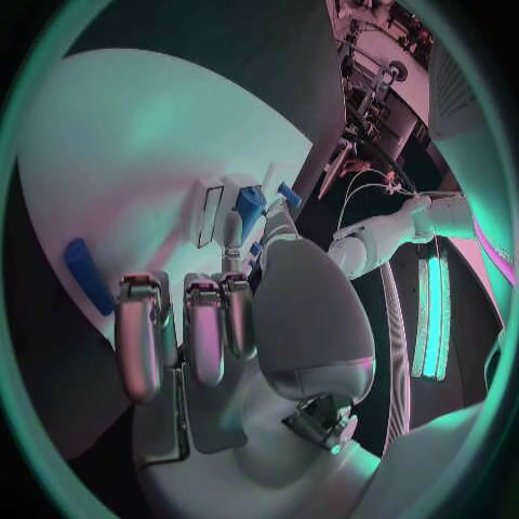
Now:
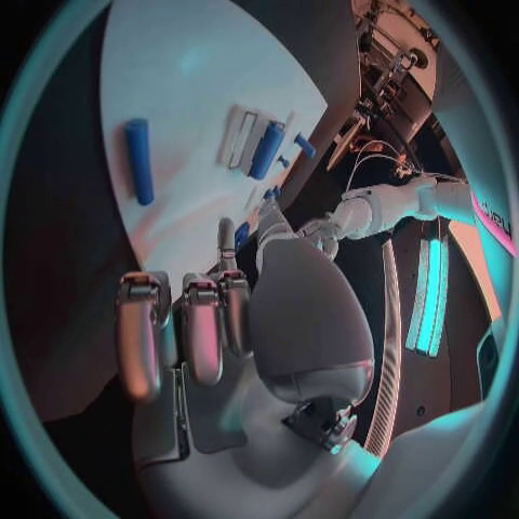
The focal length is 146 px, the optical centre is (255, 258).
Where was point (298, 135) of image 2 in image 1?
[282, 184]
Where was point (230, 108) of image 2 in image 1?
[191, 186]
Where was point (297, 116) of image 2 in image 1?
[278, 166]
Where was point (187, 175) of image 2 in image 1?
[153, 265]
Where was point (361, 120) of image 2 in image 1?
[348, 145]
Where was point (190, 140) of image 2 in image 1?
[147, 233]
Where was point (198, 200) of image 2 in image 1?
[171, 281]
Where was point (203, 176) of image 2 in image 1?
[172, 260]
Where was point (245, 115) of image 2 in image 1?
[208, 191]
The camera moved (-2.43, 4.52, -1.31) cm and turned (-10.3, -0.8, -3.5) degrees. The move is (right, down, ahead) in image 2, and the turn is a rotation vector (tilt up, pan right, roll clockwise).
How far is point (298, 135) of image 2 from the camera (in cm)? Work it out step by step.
In image 1: (282, 184)
Lens distortion: too large to triangulate
Depth by eye ≈ 23.1 cm
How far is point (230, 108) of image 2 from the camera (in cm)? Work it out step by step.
In image 1: (191, 186)
Lens distortion: too large to triangulate
Depth by eye ≈ 10.9 cm
